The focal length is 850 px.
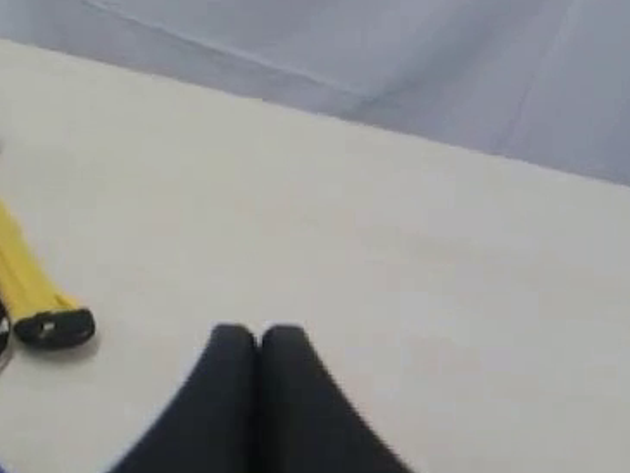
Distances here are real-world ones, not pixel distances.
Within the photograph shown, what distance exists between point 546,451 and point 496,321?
95mm

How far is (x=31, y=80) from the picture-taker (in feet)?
2.14

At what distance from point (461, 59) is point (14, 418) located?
64.3 cm

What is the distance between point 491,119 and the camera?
90.6 cm

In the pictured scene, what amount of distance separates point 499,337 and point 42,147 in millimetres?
320

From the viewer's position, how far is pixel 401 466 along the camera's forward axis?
3.30 inches

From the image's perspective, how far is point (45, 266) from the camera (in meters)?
0.46

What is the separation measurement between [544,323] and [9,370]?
29.9 centimetres

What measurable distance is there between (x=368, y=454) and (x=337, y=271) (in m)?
0.43

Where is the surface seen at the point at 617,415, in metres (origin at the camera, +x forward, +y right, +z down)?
(0.458, 0.151, 0.089)

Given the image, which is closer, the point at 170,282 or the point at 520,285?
the point at 170,282

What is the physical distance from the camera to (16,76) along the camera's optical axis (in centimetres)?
65.4

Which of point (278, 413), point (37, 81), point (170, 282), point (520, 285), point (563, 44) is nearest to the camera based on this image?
point (278, 413)

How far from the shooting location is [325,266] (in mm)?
515

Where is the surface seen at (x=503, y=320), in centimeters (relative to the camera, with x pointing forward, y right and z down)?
(50.7, 10.7, 4.7)

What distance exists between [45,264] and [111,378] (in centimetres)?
9.5

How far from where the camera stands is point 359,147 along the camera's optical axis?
2.170ft

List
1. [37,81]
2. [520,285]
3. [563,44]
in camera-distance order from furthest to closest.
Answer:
[563,44] → [37,81] → [520,285]

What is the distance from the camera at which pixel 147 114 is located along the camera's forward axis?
637 millimetres

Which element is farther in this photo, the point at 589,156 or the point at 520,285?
the point at 589,156

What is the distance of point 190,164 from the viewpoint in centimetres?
58.6

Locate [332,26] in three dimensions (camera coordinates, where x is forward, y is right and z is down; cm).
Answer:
(88.7, 1.8, -22.1)
